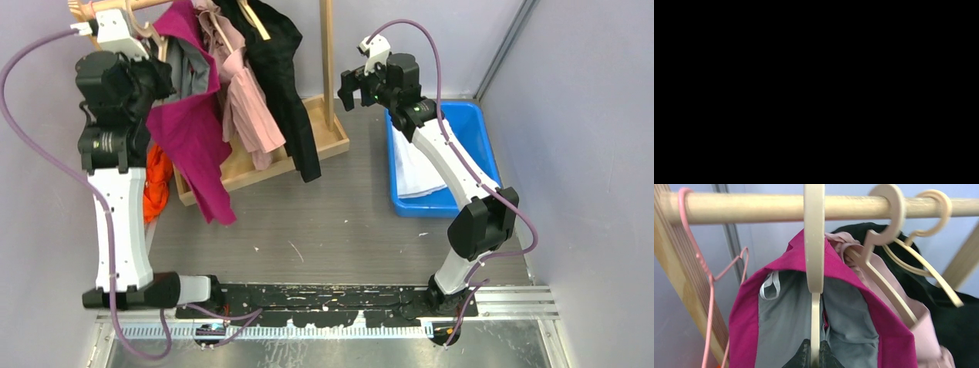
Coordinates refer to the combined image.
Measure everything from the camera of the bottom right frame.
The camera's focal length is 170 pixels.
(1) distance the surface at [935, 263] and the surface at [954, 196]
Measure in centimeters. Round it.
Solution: 30 centimeters.
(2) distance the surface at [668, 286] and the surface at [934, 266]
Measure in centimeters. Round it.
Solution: 87 centimeters.
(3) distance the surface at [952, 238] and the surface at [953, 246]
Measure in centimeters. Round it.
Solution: 5 centimeters.
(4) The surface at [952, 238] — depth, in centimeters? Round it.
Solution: 57 centimeters.
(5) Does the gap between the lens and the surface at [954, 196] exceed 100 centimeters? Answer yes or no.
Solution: No.
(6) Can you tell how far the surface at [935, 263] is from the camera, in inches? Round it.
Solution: 27 inches.
